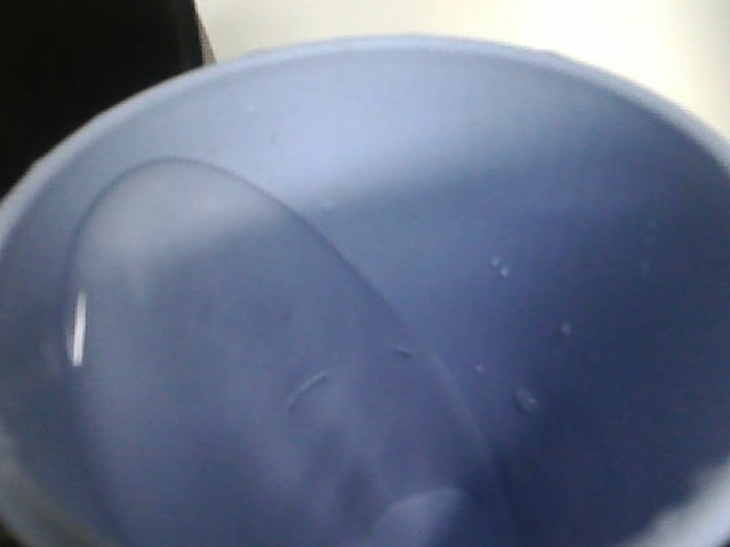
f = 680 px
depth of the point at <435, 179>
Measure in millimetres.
~124 millimetres.
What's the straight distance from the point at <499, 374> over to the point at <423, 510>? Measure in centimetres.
~3.7 centimetres.
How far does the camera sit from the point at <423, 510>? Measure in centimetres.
~15.0 centimetres.
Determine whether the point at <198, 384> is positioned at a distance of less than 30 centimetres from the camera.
Yes.
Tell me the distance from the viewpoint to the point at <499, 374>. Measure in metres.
~0.138 metres.
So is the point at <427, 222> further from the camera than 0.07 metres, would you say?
Yes.
